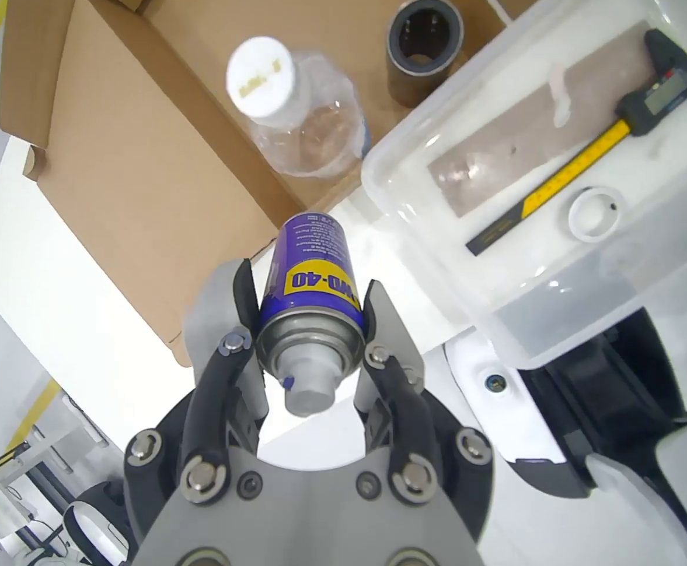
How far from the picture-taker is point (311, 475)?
0.196ft

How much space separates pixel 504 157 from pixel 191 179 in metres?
0.291

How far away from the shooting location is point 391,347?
0.100m

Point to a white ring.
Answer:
(595, 215)

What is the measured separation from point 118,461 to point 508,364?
8.134ft

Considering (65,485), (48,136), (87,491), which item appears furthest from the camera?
(65,485)

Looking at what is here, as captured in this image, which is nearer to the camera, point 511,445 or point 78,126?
point 78,126

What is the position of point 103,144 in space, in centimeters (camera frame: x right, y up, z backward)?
(-26.1, 15.2, -27.3)

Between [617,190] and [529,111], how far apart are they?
0.108 metres

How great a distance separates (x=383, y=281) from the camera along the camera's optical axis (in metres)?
0.309

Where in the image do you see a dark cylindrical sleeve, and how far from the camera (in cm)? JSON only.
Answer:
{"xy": [423, 42], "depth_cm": 21.7}

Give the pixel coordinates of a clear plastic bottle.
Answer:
(292, 106)

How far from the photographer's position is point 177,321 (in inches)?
13.76

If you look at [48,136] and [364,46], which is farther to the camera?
[48,136]

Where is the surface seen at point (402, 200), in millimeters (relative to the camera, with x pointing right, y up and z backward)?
(58, 82, -283)

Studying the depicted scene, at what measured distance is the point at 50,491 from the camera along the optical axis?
192.1 centimetres

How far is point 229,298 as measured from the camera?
0.105 meters

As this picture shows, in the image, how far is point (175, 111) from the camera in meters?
0.230

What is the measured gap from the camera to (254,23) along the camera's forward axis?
25.7cm

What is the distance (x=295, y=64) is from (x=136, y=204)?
284 mm
